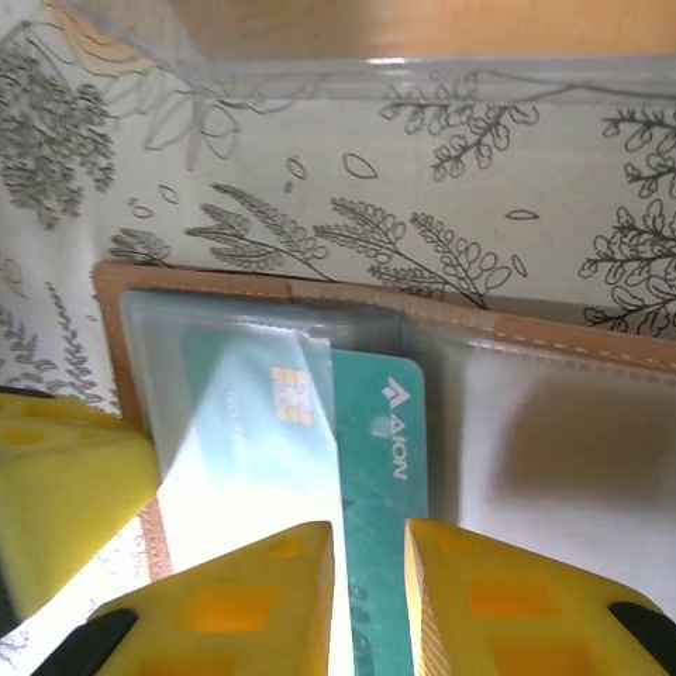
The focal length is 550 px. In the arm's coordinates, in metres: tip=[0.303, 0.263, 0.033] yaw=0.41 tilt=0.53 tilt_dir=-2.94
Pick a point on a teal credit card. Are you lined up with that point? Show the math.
Teal credit card: pixel (380, 421)
Where the gripper would land: (393, 517)
Error right in the picture ≈ -0.003 m
Error up in the picture ≈ 0.019 m
Picture right, in the arm's axes = (cos(yaw), sin(yaw)) = (cos(0.41), sin(0.41)) = (0.917, 0.399)
Picture up, in the arm's axes = (-sin(yaw), cos(yaw)) = (-0.399, 0.917)
Move = error right * picture right + error up * picture up = -0.003 * (0.917, 0.399) + 0.019 * (-0.399, 0.917) = (-0.010, 0.016) m
Goal = tip + move = (0.303, 0.263) + (-0.010, 0.016) = (0.293, 0.279) m
Distance to move = sqrt((-0.010)^2 + 0.016^2) = 0.019 m
Lined up (within 0.02 m)? 0.019 < 0.02, so yes
